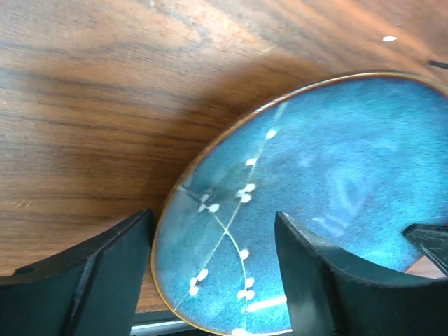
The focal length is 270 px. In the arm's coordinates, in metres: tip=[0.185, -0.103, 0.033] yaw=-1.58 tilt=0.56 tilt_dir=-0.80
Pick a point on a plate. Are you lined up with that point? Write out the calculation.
Plate: at (336, 175)
Where the gripper would land: (208, 208)
Gap right in the picture: about 0.090 m
Gap up in the picture: about 0.004 m
Picture right, in the arm's axes = (cos(yaw), sin(yaw)) = (cos(-1.58), sin(-1.58)) = (-0.009, -1.000)
Picture up, in the arm's axes = (-sin(yaw), cos(yaw)) = (1.000, -0.009)
Move = gap right * picture right + gap up * picture up = 0.090 * (-0.009, -1.000) + 0.004 * (1.000, -0.009) = (0.003, -0.090) m
Goal = tip + move = (0.185, -0.103) + (0.003, -0.090) = (0.188, -0.193) m
Distance to move = sqrt(0.003^2 + (-0.090)^2) = 0.090 m
Lined up (within 0.02 m)? 0.090 >= 0.02, so no
